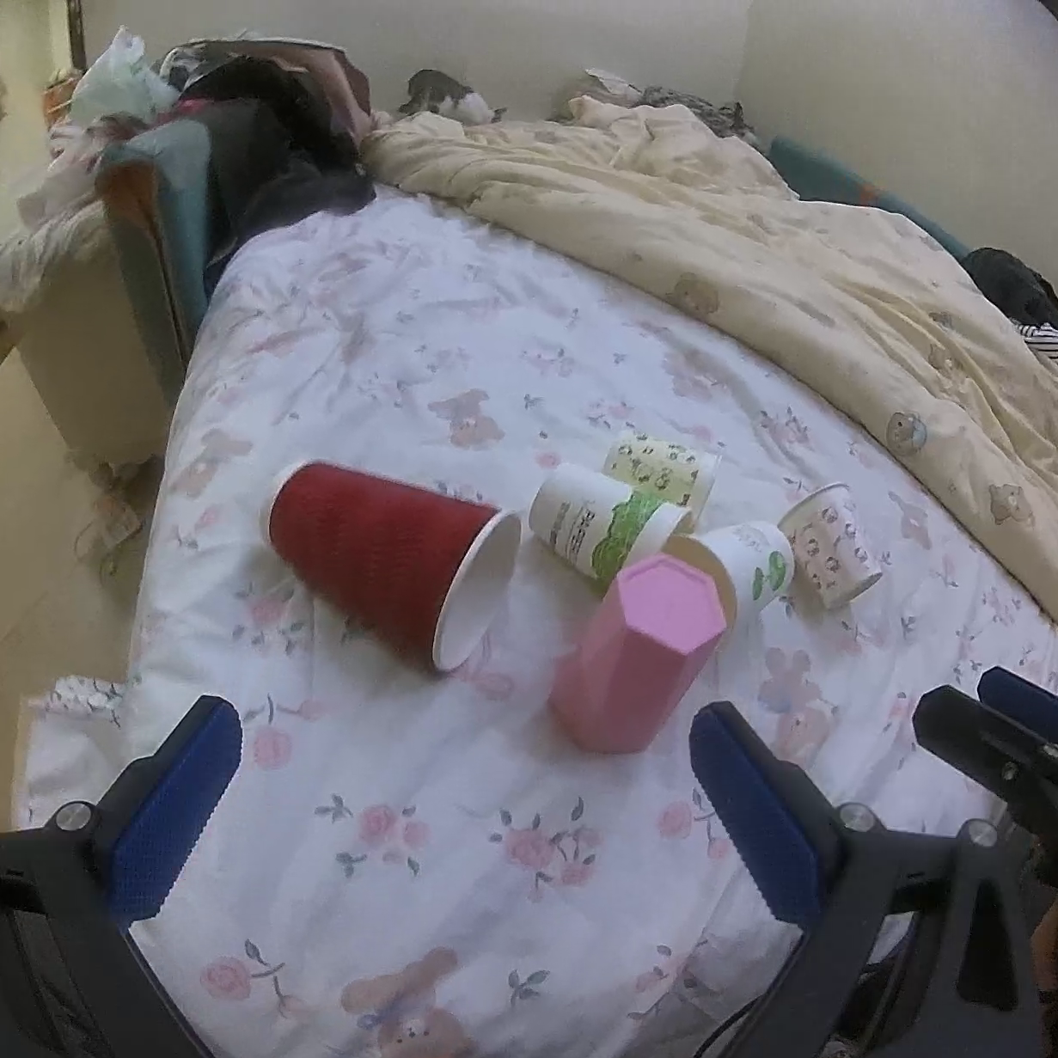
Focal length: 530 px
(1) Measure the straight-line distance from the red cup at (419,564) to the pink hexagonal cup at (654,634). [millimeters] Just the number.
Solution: 104
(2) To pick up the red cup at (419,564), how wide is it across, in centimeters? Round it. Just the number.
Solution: 7
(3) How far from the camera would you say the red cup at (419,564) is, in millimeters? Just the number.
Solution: 233
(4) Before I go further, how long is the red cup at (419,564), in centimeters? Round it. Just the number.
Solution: 14
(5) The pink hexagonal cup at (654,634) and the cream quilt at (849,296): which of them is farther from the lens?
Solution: cream quilt
